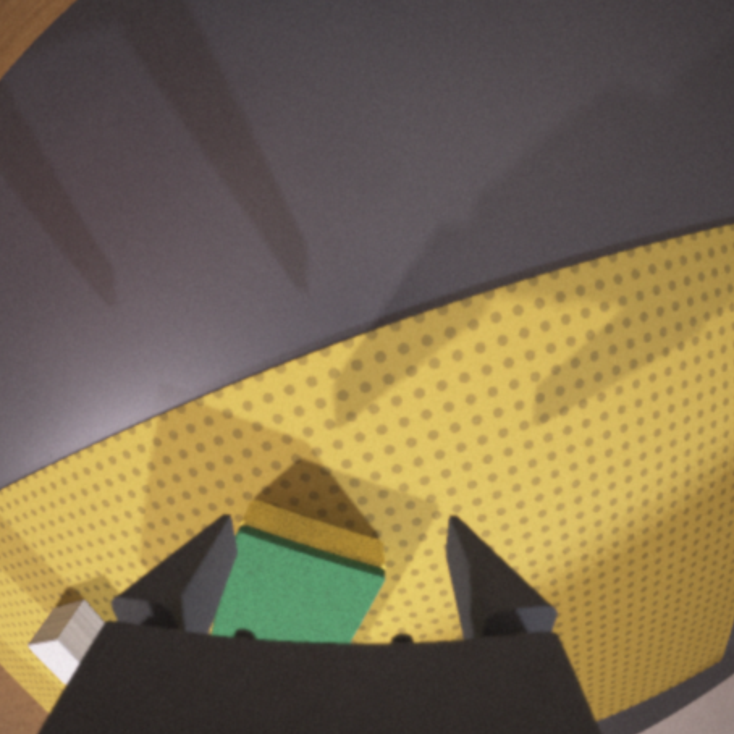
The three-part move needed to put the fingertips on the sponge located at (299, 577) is 1.8cm to the left, 3.1cm down and 1.5cm forward.
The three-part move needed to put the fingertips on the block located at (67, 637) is 15.7cm to the left, 9.1cm down and 1.2cm forward.
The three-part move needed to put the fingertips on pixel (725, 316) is 17.5cm to the right, 8.0cm up and 3.8cm forward.
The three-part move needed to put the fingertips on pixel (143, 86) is 7.9cm to the left, 16.9cm up and 3.7cm forward.
